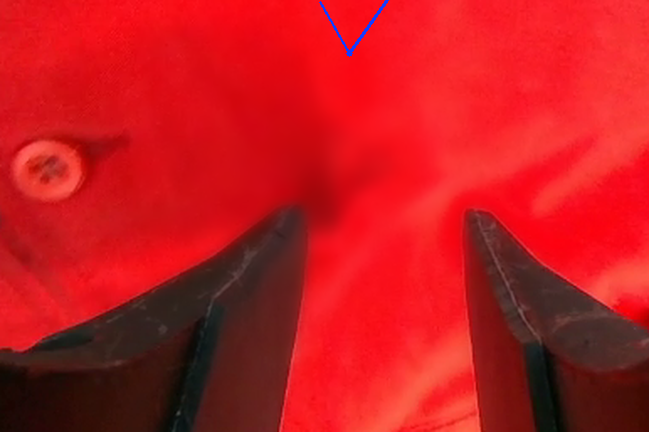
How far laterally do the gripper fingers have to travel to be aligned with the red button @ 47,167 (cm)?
7.6 to the left
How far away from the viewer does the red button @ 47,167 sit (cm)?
14.8
